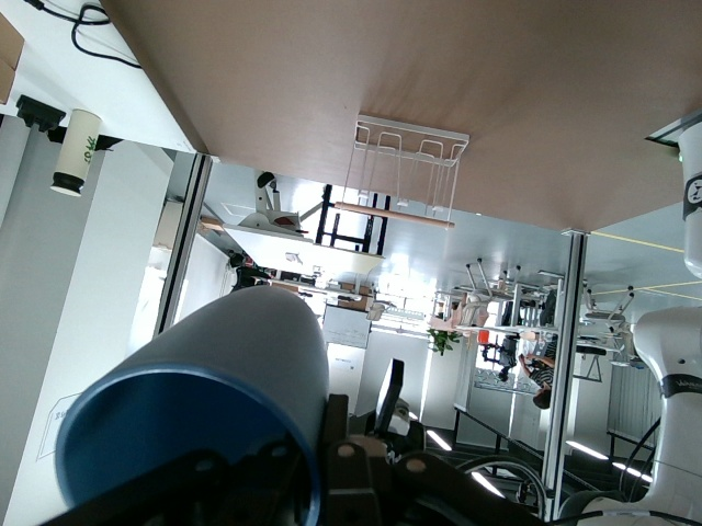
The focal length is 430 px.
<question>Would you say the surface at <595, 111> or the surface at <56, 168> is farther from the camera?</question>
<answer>Of the pair the surface at <595, 111> and the surface at <56, 168>, the one farther out is the surface at <56, 168>.</answer>
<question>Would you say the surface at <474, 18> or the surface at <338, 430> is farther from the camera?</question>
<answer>Of the pair the surface at <474, 18> and the surface at <338, 430>, the one farther out is the surface at <474, 18>.</answer>
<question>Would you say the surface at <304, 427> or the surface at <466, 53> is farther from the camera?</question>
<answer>Of the pair the surface at <304, 427> and the surface at <466, 53>, the one farther out is the surface at <466, 53>.</answer>
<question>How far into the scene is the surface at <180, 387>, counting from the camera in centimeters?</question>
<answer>From the viewpoint of this photo, the surface at <180, 387> is 16.6cm away.</answer>
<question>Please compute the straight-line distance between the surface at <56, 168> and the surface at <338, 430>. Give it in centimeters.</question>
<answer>The straight-line distance between the surface at <56, 168> and the surface at <338, 430> is 127.8cm.</answer>
